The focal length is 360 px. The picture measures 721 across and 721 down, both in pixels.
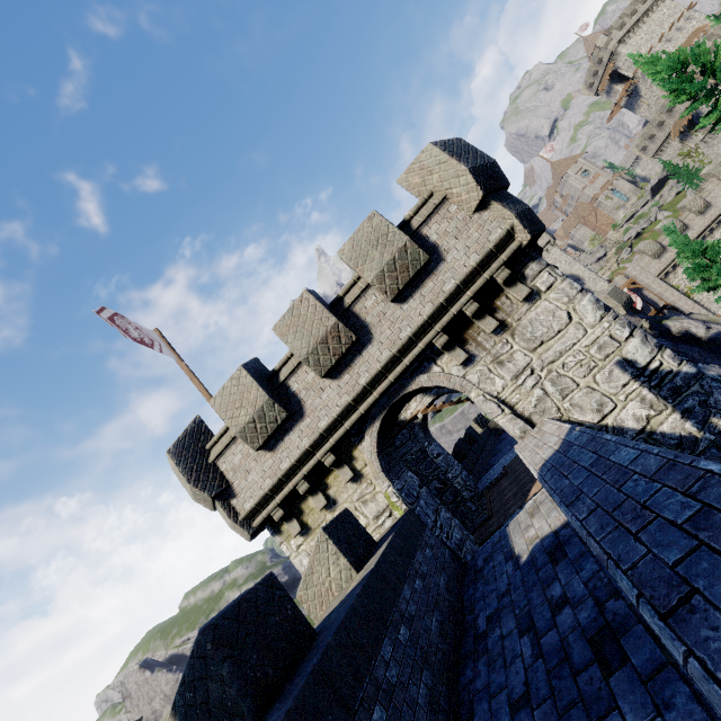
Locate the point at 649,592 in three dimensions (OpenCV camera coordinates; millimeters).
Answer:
(1522, 1220, 1899)

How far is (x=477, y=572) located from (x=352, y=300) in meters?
6.53

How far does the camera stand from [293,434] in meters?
9.17

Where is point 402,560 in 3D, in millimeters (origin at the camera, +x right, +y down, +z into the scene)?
(730, 3456, 6230)

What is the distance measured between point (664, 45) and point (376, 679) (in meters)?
90.2

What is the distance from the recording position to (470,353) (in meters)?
8.52

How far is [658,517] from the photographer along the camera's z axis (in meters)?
2.30

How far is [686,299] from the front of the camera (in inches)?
1490

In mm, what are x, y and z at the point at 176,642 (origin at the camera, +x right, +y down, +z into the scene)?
(-38799, 59445, 75938)

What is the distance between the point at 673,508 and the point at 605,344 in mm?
6483

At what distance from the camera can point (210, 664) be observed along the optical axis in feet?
11.5

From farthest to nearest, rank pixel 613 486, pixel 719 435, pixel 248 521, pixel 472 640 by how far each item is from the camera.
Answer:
1. pixel 248 521
2. pixel 719 435
3. pixel 472 640
4. pixel 613 486

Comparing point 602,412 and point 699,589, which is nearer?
point 699,589

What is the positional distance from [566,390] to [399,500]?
448 centimetres

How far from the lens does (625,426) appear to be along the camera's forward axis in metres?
7.45

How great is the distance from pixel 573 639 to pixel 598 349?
5.87 metres

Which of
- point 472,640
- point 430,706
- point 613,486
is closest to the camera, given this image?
point 613,486

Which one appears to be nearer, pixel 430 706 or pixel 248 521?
pixel 430 706

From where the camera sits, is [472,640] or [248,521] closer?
[472,640]

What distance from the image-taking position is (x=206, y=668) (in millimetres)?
3523

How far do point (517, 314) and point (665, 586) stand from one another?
23.4ft

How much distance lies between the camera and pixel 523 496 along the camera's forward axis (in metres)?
10.3

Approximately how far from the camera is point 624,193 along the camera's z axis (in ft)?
252
